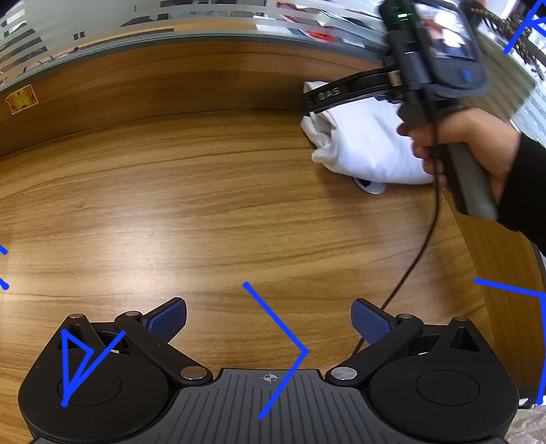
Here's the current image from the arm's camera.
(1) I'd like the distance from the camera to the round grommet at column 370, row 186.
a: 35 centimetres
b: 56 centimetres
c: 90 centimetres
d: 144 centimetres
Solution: a
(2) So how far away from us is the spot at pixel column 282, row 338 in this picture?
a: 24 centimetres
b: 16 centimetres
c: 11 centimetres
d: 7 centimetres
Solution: a
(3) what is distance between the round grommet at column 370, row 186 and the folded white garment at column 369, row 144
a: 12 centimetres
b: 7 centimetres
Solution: b
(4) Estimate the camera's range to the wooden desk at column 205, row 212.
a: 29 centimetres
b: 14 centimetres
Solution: a
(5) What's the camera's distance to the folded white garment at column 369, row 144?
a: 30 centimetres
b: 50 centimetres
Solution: a
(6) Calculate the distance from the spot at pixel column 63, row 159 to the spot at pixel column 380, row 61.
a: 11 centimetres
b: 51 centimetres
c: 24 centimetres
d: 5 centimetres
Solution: b
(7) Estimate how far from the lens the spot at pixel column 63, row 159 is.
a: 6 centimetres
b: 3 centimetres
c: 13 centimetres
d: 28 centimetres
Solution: d
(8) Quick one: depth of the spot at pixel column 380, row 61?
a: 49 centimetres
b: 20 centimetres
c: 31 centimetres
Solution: c
